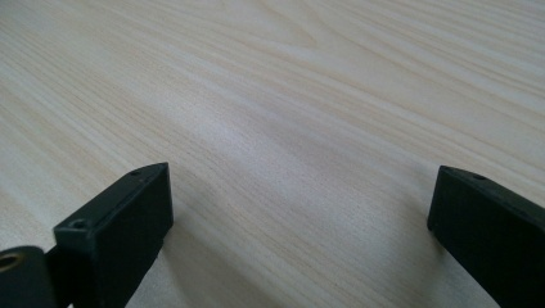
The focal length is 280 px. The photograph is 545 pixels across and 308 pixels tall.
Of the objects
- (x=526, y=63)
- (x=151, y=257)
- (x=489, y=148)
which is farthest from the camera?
(x=526, y=63)

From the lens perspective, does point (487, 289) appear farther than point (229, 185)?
No

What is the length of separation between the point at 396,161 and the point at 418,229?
27mm

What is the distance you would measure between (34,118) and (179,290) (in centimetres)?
9.8

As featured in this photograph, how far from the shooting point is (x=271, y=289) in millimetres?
91

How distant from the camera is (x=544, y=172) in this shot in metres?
0.110

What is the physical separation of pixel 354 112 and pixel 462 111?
0.048 meters

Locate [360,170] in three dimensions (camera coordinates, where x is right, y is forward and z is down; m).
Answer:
(0.035, 0.110, 0.006)

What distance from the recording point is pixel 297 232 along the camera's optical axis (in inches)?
3.90

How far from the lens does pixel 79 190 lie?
0.345ft

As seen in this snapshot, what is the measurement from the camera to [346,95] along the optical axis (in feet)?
0.414

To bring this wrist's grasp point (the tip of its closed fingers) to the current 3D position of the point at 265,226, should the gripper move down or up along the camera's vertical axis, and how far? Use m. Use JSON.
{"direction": "down", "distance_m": 0.020}

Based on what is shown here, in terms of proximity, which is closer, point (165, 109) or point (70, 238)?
point (70, 238)

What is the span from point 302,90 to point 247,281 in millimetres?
82

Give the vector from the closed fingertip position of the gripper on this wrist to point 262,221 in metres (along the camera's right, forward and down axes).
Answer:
(-0.012, -0.011, 0.018)

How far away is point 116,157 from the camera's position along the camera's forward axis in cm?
11.2

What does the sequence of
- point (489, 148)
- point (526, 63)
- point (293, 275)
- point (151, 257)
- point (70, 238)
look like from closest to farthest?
1. point (70, 238)
2. point (151, 257)
3. point (293, 275)
4. point (489, 148)
5. point (526, 63)

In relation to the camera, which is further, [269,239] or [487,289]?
[269,239]

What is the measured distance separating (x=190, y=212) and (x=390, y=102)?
0.097m

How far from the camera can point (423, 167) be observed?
111mm

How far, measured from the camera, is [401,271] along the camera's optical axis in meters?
0.094

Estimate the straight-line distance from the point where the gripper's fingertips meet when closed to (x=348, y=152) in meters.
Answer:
0.024

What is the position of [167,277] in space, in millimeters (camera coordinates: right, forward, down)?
(-35, 92, 41)

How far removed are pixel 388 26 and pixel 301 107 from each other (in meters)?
0.072

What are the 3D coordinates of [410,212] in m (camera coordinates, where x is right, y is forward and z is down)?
(0.051, 0.103, 0.022)

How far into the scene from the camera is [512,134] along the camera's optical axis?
11.8cm

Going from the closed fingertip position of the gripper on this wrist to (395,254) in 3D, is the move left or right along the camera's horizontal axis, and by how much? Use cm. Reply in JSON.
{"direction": "right", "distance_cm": 3.4}
